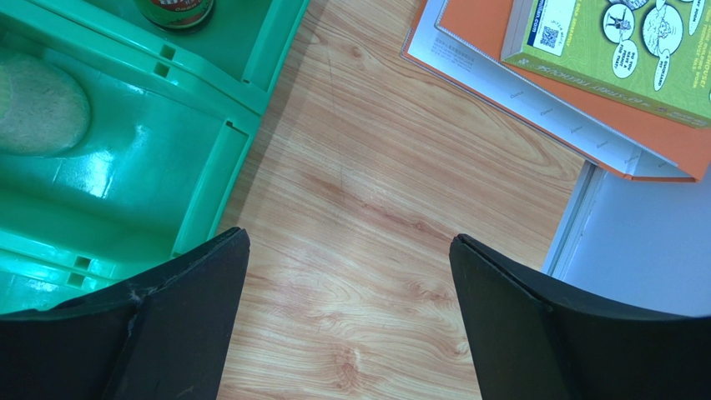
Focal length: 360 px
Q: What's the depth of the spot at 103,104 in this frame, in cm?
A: Somewhere near 25.1cm.
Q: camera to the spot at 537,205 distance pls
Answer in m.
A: It's roughly 0.358m from the lens.
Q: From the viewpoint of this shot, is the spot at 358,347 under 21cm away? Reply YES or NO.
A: NO
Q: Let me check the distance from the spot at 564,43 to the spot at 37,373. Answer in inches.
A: It comes to 12.0in.
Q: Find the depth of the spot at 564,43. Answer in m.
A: It's about 0.247m away.
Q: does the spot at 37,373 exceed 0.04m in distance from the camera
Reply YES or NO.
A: YES
